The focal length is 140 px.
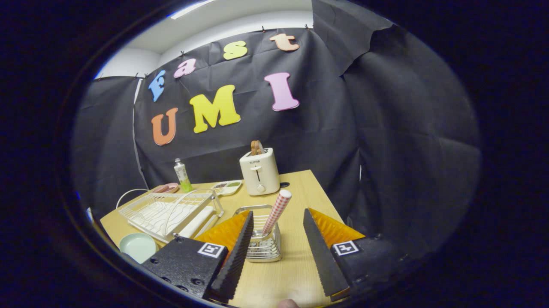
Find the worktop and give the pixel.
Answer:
[278,278]

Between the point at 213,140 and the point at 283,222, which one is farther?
the point at 213,140

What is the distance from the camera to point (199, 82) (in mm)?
725

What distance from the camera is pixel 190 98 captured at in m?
0.733

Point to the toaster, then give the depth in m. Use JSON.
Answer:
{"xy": [260, 172], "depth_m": 0.466}

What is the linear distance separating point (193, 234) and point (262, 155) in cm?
36.4

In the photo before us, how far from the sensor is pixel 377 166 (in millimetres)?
603

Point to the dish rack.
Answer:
[167, 211]

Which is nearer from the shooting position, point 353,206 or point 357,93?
point 357,93

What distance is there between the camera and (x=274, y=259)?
169 mm

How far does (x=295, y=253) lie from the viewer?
0.617 ft

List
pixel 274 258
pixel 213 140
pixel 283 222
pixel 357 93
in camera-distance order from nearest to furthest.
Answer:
pixel 274 258 → pixel 283 222 → pixel 357 93 → pixel 213 140

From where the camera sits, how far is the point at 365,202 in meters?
0.723

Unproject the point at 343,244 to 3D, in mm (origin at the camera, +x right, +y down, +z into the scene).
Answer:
(41, 63, 62)

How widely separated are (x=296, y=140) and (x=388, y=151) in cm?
50.8

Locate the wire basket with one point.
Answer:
(262, 239)

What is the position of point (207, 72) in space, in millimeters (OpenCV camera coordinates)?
(-518, -716, 717)

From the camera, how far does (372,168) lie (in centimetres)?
64.5

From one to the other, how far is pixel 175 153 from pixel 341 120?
1.115m

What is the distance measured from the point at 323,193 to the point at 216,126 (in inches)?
28.07

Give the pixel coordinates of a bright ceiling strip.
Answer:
(191, 8)

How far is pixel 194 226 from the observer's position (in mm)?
262
